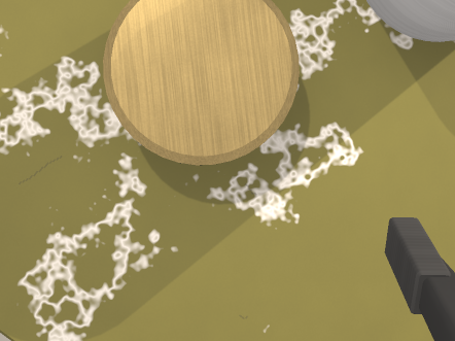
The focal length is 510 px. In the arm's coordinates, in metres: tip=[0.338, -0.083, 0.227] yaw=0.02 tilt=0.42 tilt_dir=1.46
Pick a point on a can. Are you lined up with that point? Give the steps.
Can: at (201, 67)
Spot straight below the gripper: (193, 180)
Gap right in the picture ≈ 0.003 m
Gap up in the picture ≈ 0.051 m
Picture right, in the arm's axes = (cos(yaw), sin(yaw)) = (cos(0.02), sin(0.02)) = (1.000, 0.020)
Picture up, in the arm's axes = (-sin(yaw), cos(yaw)) = (-0.020, 1.000)
Move = gap right × picture right + gap up × picture up = 0.003 × (1.000, 0.020) + 0.051 × (-0.020, 1.000) = (0.002, 0.051) m
Target = tip + move = (0.338, -0.083) + (0.002, 0.051) = (0.340, -0.032) m
Distance to move = √(0.002² + 0.051²) = 0.051 m
Lined up (within 0.02 m)? 0.051 ≥ 0.02, so no
